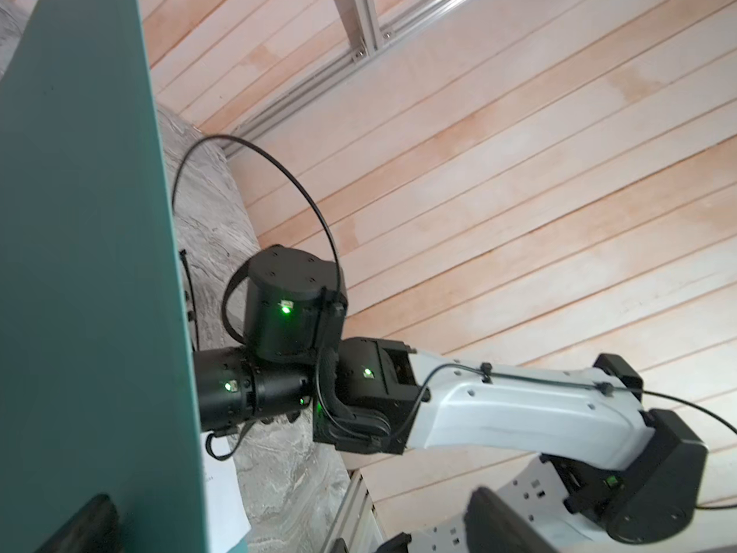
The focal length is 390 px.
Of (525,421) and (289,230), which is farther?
(289,230)

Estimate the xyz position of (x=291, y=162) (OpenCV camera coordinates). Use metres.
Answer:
(-0.181, -0.240, 0.873)

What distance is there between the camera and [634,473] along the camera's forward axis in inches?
13.77

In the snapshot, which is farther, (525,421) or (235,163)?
(235,163)

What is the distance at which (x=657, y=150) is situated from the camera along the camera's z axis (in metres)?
0.79

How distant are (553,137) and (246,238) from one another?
0.60m

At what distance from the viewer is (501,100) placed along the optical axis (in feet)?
2.70

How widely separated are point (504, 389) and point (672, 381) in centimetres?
60.0

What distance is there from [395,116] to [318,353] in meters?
0.68

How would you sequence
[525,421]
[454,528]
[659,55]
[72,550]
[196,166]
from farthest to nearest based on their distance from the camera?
[659,55], [196,166], [454,528], [525,421], [72,550]

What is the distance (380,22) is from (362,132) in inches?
7.51

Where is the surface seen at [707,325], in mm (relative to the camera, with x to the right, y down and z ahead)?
(543, 76, 768)

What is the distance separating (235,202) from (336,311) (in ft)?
1.91

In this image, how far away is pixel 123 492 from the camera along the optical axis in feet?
0.27

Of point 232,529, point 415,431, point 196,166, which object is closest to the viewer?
point 415,431

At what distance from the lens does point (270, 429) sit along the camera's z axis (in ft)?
1.78

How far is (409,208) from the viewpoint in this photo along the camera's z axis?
2.763ft

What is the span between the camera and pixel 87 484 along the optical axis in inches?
3.69

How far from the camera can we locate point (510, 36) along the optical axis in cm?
82.0

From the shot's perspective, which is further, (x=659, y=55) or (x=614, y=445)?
(x=659, y=55)

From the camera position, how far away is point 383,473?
82.5 cm

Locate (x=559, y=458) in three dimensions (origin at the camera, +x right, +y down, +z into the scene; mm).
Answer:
(168, 156, 396)

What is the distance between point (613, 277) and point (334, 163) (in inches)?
21.85
